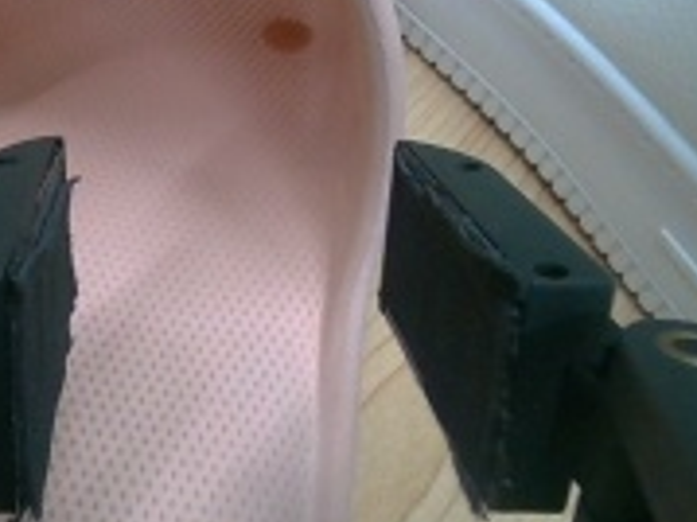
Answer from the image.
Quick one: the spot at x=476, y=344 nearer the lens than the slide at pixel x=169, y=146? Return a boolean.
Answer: true
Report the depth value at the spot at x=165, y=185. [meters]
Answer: It's about 0.155 meters away.
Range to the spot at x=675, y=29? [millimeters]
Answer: The depth is 173 millimeters.
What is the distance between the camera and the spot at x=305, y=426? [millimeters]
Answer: That's 131 millimeters.
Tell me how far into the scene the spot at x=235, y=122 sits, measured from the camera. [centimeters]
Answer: About 16.4 centimeters.
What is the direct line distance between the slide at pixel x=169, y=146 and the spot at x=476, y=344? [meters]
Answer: About 0.088 meters apart.
